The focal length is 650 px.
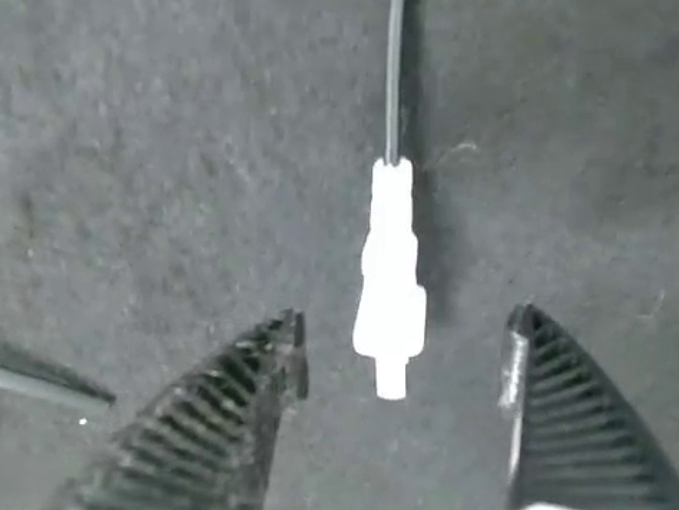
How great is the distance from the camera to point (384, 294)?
0.446 feet

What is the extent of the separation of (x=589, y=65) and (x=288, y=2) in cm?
5.7

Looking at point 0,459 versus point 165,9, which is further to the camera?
point 0,459

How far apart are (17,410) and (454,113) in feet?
0.467

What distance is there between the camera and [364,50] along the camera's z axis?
0.122 m

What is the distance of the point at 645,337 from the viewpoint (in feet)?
0.507

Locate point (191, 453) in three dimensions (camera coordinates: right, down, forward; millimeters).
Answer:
(-20, 27, 91)

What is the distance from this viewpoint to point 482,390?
0.547 feet

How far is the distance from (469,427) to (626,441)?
0.282 feet

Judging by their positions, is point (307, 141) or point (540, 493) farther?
point (307, 141)

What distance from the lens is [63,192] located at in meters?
0.142

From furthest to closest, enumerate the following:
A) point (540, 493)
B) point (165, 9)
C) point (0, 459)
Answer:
point (0, 459) > point (165, 9) > point (540, 493)

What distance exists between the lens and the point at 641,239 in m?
0.140

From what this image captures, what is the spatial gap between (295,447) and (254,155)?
0.088 meters

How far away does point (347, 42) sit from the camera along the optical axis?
0.397 feet

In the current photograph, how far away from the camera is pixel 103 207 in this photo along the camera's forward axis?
0.472 feet

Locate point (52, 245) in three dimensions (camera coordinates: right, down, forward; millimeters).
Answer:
(-66, -2, 150)

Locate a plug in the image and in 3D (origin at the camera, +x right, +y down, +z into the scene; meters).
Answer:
[388, 295], at (0.010, 0.009, 0.136)
